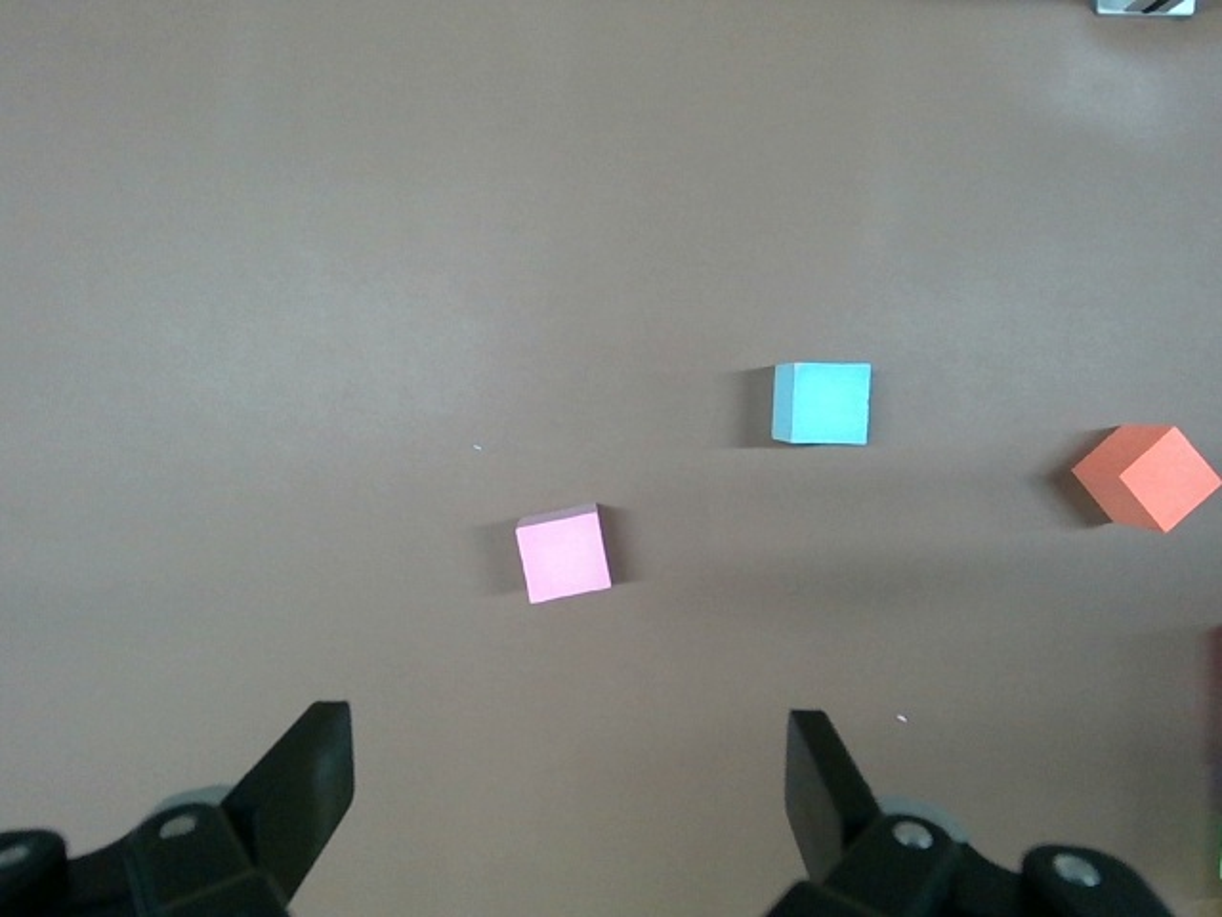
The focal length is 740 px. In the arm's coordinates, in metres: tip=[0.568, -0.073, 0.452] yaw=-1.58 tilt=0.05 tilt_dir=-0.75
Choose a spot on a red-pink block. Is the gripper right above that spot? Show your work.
Red-pink block: pixel (562, 549)
Spot straight below the gripper: (585, 524)
Offset right in the picture ≈ -0.018 m
Offset up in the picture ≈ -0.019 m
Picture right, in the arm's axes = (cos(yaw), sin(yaw)) = (cos(-1.58), sin(-1.58)) = (-0.009, -1.000)
Picture up, in the arm's axes = (-sin(yaw), cos(yaw)) = (1.000, -0.009)
Move = offset right × picture right + offset up × picture up = -0.018 × (-0.009, -1.000) + (-0.019) × (1.000, -0.009) = (-0.019, 0.018) m
Target = tip + move = (0.568, -0.073) + (-0.019, 0.018) = (0.549, -0.055) m
Length of the move = √((-0.019)² + 0.018²) = 0.026 m
Lined up (within 0.02 m)? 0.026 ≥ 0.02, so no
